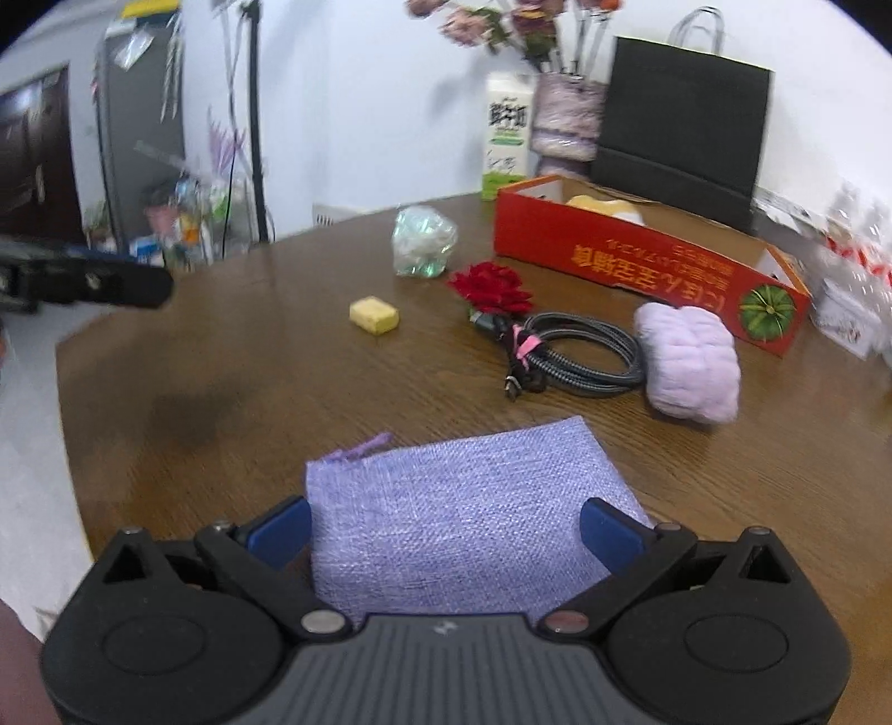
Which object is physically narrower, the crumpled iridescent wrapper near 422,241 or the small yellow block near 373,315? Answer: The small yellow block
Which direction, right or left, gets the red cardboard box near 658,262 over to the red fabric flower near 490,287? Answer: Left
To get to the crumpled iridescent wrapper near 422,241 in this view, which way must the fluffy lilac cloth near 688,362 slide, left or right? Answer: Left
